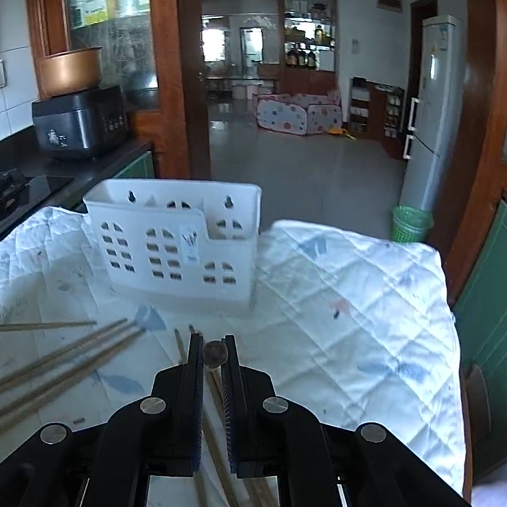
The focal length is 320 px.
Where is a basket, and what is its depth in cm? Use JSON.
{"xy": [178, 245], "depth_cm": 33.7}
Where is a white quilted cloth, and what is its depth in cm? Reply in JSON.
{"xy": [351, 331], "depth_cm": 34.8}
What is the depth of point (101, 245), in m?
0.379
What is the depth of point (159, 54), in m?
0.921
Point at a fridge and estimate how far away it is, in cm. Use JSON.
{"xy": [435, 111], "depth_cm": 135.5}
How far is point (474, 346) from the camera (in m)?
0.888
